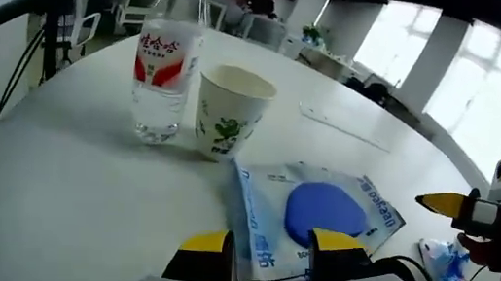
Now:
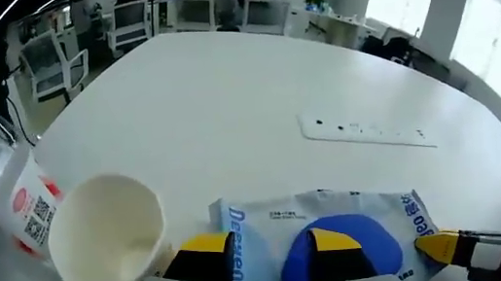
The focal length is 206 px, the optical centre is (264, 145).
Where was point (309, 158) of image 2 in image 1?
[307, 124]
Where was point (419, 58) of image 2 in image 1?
[394, 106]
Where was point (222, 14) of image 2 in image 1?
[228, 23]
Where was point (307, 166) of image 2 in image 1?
[306, 126]
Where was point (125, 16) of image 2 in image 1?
out of view
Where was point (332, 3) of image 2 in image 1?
[326, 40]
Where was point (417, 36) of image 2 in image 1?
[397, 86]
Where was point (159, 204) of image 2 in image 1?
[271, 82]
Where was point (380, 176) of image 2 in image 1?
[349, 147]
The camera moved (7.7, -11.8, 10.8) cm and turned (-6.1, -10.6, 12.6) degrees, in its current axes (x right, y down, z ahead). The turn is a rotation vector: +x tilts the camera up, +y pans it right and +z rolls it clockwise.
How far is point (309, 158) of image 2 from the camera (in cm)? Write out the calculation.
Same point in image 1: (307, 124)
Lens distortion: small
With the camera's turn undone = (307, 124) rotated by (6.1, 10.6, -12.6) degrees = (341, 86)
Parallax in y = 86 - 158 = -72 px
Pixels from centre = 86 - 145 = -59 px
Depth = (focal length * move down - pixels from centre * move ahead) / parallax = (206 * (-11.8) - (-59) * 10.8) / (-72) = (-2430.8 - (-637.2)) / (-72) = -1793.6 / (-72) = 24.9 cm
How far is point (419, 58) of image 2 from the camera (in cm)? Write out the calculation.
Same point in image 1: (394, 106)
Lens distortion: too large to triangulate
Depth ≈ 186.2 cm
